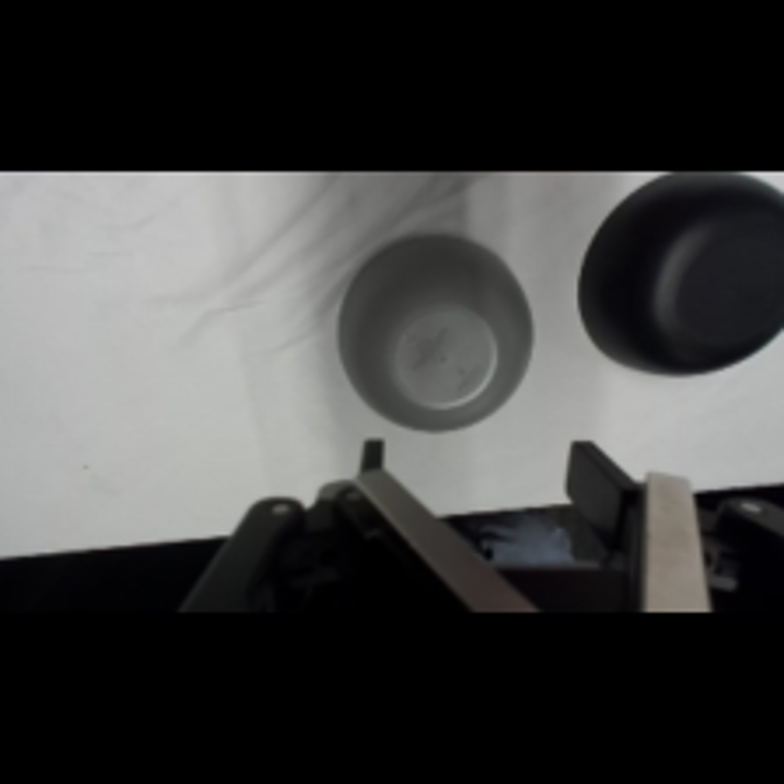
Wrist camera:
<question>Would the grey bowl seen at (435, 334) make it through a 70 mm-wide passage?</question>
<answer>No</answer>
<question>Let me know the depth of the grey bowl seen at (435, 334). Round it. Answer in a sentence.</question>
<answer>From where the picture was taken, the grey bowl seen at (435, 334) is about 32 cm away.</answer>
